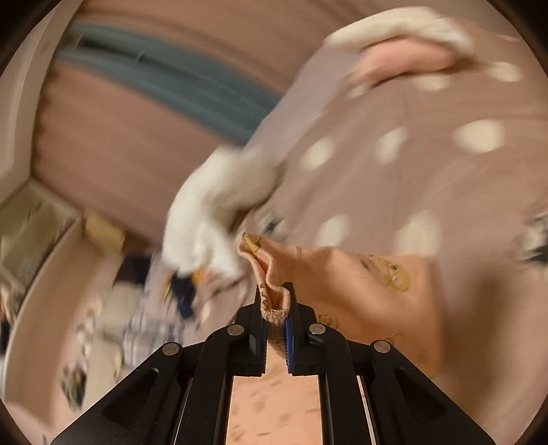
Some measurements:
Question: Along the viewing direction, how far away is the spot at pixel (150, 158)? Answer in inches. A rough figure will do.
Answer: 44in

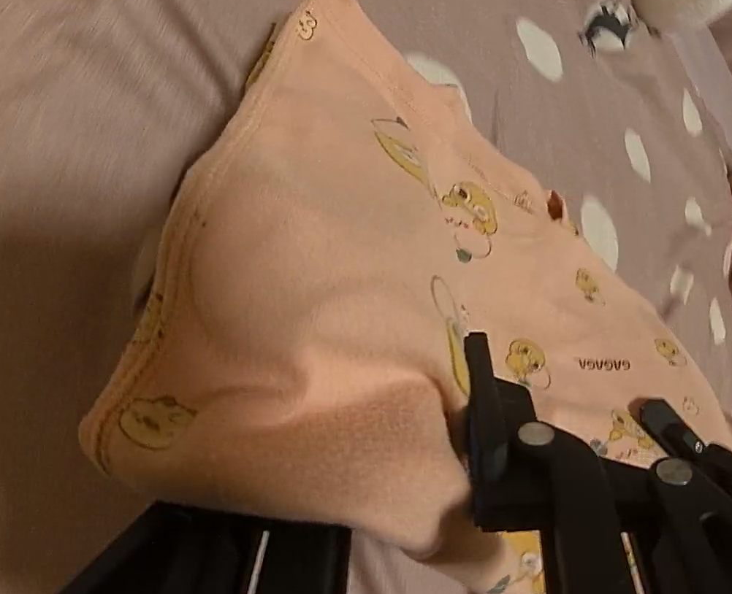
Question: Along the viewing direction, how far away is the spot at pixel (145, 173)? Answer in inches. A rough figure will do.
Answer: 6in

